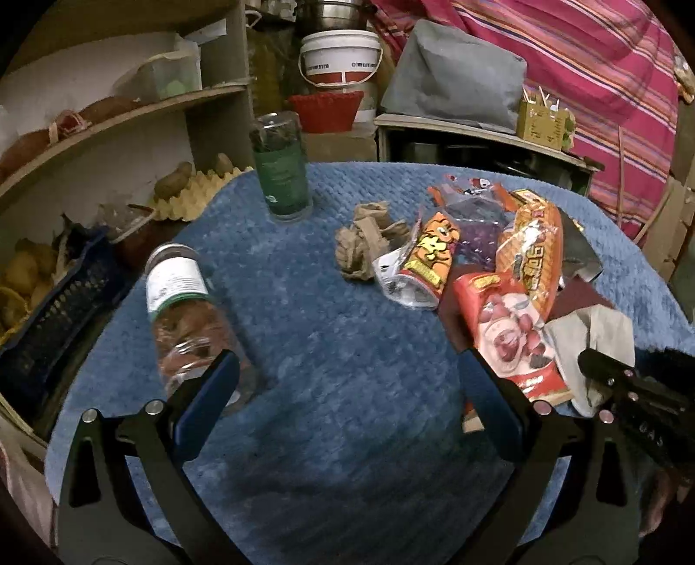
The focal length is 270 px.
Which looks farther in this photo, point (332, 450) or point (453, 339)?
point (453, 339)

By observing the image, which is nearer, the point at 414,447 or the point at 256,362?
the point at 414,447

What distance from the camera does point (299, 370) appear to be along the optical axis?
0.528 ft

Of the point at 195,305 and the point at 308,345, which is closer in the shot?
the point at 195,305

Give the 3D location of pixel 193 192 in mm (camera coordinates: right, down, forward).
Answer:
(-415, -228, 613)

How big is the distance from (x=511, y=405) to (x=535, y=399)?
0.257 ft

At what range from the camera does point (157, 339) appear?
0.431 ft

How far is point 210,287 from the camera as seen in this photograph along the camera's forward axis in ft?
0.587

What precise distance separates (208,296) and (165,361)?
0.183ft

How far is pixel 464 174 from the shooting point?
0.391 metres

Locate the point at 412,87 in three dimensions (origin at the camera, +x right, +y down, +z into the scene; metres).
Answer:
(0.223, -0.655, 0.742)

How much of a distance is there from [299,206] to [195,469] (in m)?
0.279

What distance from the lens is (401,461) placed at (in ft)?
0.373

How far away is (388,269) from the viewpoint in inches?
7.74

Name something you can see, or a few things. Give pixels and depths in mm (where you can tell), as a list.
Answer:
- crumpled brown paper ball [365,243]: 206 mm
- white label [176,282]: 156 mm
- green glass jar [280,170]
- table [329,304]: 206 mm
- small orange cartoon packet [426,257]: 200 mm

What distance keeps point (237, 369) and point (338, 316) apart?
10.2 centimetres

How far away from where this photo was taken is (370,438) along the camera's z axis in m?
0.125

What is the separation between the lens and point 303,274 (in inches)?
9.25
